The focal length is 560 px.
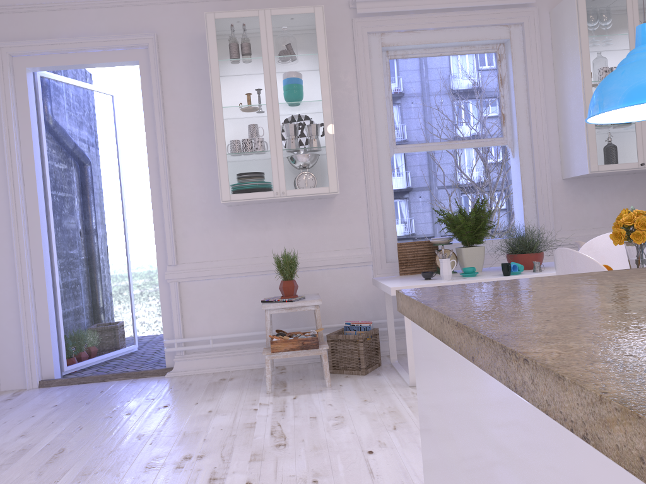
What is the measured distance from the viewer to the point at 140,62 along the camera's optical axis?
13.9 feet

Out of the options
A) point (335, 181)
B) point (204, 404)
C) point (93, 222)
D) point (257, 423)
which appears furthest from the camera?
point (93, 222)

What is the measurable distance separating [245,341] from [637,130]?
10.6 ft

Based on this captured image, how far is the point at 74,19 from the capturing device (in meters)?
4.15

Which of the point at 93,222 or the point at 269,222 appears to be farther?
the point at 93,222

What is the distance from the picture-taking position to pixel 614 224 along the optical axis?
99.3 inches

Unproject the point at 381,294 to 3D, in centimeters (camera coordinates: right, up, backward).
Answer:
(45, -41, -432)

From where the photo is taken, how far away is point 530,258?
11.9 ft

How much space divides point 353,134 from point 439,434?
357 centimetres

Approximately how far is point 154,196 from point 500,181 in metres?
5.16

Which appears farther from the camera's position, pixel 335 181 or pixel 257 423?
pixel 335 181

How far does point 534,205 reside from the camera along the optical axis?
4.42m

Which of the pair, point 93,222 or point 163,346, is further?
point 163,346

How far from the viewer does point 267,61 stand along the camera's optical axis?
3846mm

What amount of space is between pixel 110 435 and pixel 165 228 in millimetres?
1666

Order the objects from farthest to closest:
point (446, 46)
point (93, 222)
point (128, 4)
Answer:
point (93, 222) → point (446, 46) → point (128, 4)

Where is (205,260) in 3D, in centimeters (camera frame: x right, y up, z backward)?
(-89, -14, -423)

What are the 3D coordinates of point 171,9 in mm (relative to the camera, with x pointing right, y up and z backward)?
(-1137, 1746, -4191)

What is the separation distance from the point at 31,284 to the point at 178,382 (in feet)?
4.42

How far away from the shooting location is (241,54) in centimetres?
383

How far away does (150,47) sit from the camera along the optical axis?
417cm

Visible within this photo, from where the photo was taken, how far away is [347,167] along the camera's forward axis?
4.29m

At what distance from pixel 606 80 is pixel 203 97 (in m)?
2.77
